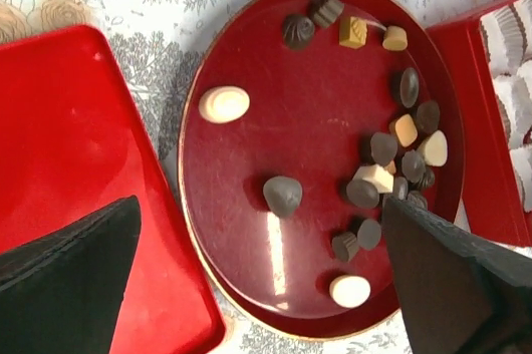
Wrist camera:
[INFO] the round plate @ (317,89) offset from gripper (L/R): right by 0.045 meters
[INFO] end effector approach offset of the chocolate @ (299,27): 0.219 meters
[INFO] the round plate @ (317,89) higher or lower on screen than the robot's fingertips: higher
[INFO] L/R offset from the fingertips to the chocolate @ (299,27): right by 0.027 meters
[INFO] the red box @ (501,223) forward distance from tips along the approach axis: 0.154 meters
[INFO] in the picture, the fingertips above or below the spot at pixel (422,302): above
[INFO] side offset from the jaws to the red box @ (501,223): right by 0.247 meters
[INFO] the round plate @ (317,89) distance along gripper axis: 0.203 meters
